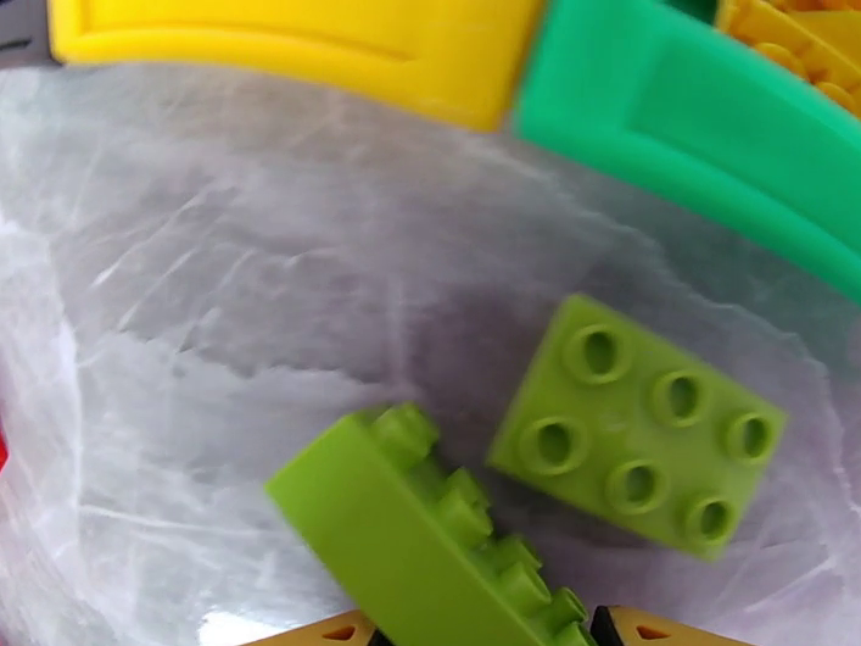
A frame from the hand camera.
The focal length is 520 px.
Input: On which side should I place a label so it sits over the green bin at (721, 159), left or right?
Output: right
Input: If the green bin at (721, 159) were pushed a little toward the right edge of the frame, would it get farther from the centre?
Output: yes
